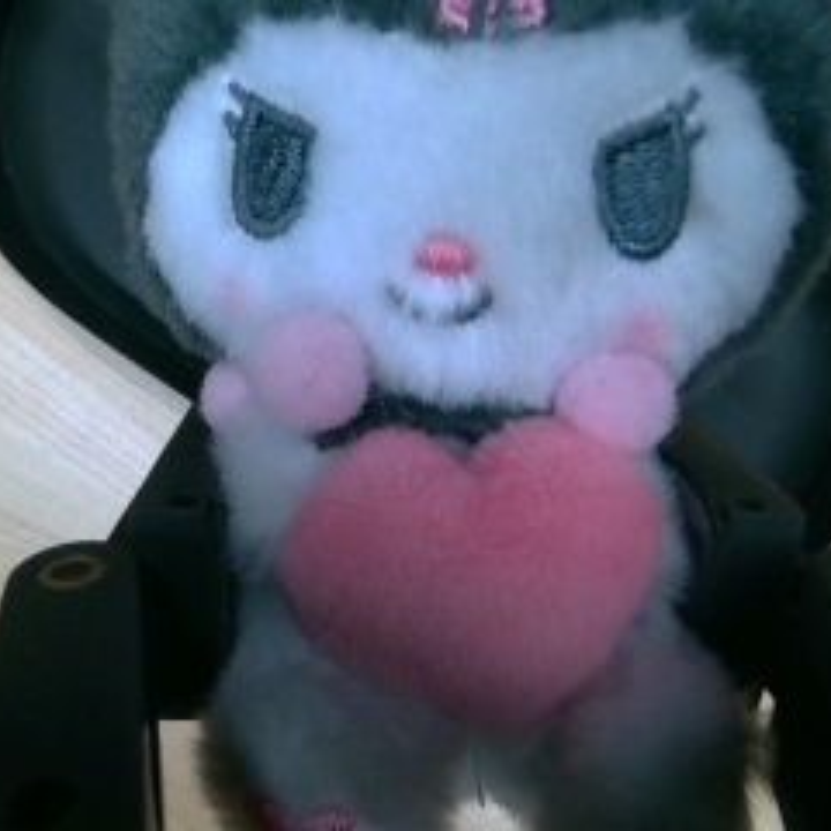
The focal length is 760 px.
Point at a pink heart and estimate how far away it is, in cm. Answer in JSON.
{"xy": [469, 566], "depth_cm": 7.0}
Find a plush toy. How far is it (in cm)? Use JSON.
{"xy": [486, 206], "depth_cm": 7.0}
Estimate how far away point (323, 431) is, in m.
0.077
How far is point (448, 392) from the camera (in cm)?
7.5
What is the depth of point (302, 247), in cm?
7.4
